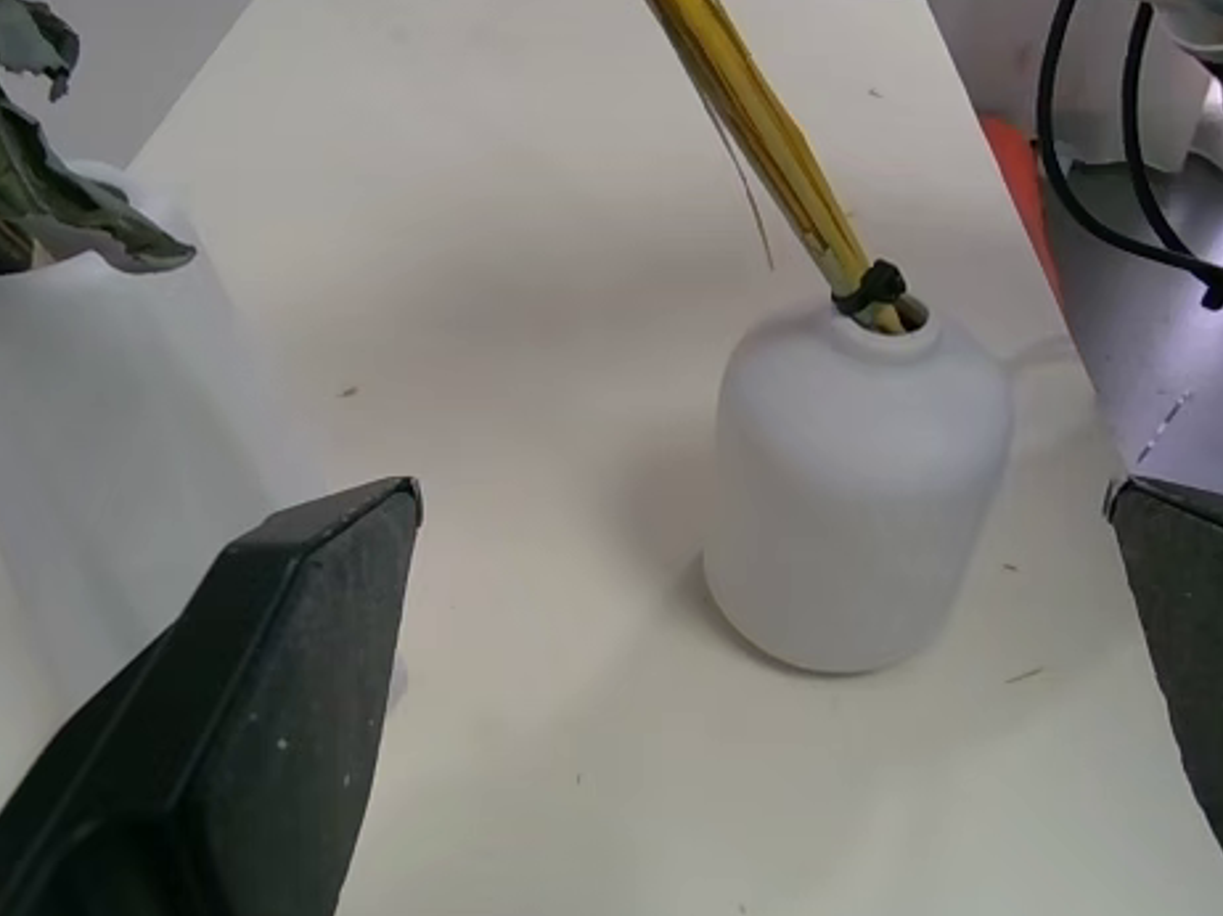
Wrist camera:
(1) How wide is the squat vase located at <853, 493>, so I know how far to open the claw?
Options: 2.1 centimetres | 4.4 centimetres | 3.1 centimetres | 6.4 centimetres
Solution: 6.4 centimetres
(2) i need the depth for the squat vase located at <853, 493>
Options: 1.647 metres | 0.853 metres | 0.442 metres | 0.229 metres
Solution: 0.229 metres
